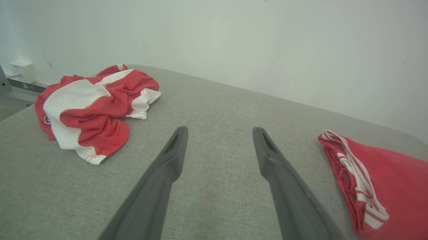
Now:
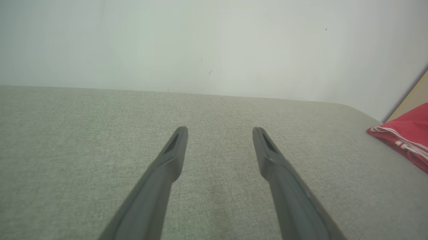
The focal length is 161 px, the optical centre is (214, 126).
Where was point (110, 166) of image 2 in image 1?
[245, 115]
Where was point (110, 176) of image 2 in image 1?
[247, 118]
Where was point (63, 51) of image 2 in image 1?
[200, 57]
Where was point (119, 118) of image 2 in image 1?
[243, 99]
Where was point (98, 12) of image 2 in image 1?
[227, 36]
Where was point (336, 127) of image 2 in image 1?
[389, 140]
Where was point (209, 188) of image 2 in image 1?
[289, 135]
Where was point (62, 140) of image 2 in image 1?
[223, 101]
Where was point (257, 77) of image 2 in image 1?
[331, 94]
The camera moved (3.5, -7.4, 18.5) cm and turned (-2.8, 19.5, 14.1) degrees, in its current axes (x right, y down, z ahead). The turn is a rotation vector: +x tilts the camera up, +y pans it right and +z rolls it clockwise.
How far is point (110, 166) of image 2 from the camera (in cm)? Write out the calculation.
Match in image 1: (245, 115)
Lens distortion: small
Without the rotation = (245, 115) rotated by (2.8, -19.5, -14.1) degrees = (186, 107)
Parallax in x = 186 − 110 = 76 px
Pixels from centre = 186 − 214 = -28 px
Depth = (focal length × move right − pixels from centre × move ahead) / parallax = (161 × 3.5 − (-28) × 18.5) / 76 = (563.5 − (-518)) / 76 = 1081.5 / 76 = 14.2 cm
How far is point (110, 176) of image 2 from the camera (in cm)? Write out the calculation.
Match in image 1: (247, 118)
Lens distortion: small
Without the rotation = (247, 118) rotated by (2.8, -19.5, -14.1) degrees = (188, 109)
Parallax in x = 188 − 110 = 78 px
Pixels from centre = 188 − 214 = -26 px
Depth = (focal length × move right − pixels from centre × move ahead) / parallax = (161 × 3.5 − (-26) × 18.5) / 78 = (563.5 − (-481)) / 78 = 1044.5 / 78 = 13.4 cm
